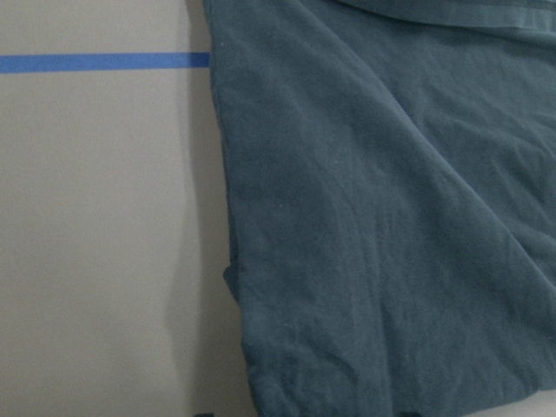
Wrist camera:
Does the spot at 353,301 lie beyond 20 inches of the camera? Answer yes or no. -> No
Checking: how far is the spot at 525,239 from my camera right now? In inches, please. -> 9.7 inches
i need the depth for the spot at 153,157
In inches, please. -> 7.7 inches
